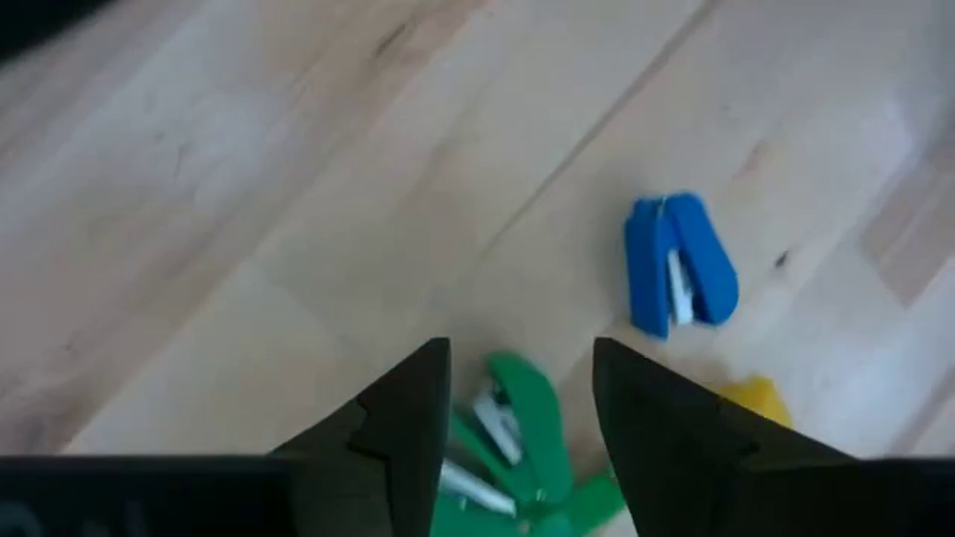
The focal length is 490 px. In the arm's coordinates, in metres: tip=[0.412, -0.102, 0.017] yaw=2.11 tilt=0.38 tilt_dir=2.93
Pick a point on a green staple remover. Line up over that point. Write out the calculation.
Green staple remover: pixel (525, 446)
Where the gripper would land: (494, 336)
Error right in the image ≈ 0.004 m
Error up in the image ≈ -0.026 m
Image right, in the arm's axes = (cos(yaw), sin(yaw)) = (cos(2.11), sin(2.11)) = (-0.513, 0.858)
Image up, in the arm's axes = (-sin(yaw), cos(yaw)) = (-0.858, -0.513)
Move = error right * image right + error up * image up = 0.004 * (-0.513, 0.858) + (-0.026) * (-0.858, -0.513) = (0.020, 0.017) m
New position = tip + move = (0.412, -0.102) + (0.020, 0.017) = (0.432, -0.085) m
Length of the move = sqrt(0.020^2 + 0.017^2) = 0.026 m
Lined up already (within 0.02 m)? 0.026 >= 0.02, so no
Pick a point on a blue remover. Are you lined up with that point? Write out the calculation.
Blue remover: pixel (679, 284)
Where the gripper would land: (494, 336)
Error right in the image ≈ 0.049 m
Error up in the image ≈ 0.014 m
Image right, in the arm's axes = (cos(yaw), sin(yaw)) = (cos(2.11), sin(2.11)) = (-0.513, 0.858)
Image up, in the arm's axes = (-sin(yaw), cos(yaw)) = (-0.858, -0.513)
Move = error right * image right + error up * image up = 0.049 * (-0.513, 0.858) + 0.014 * (-0.858, -0.513) = (-0.037, 0.035) m
New position = tip + move = (0.412, -0.102) + (-0.037, 0.035) = (0.375, -0.067) m
Length of the move = sqrt((-0.037)^2 + 0.035^2) = 0.051 m
Lined up (within 0.02 m)? 0.051 >= 0.02, so no
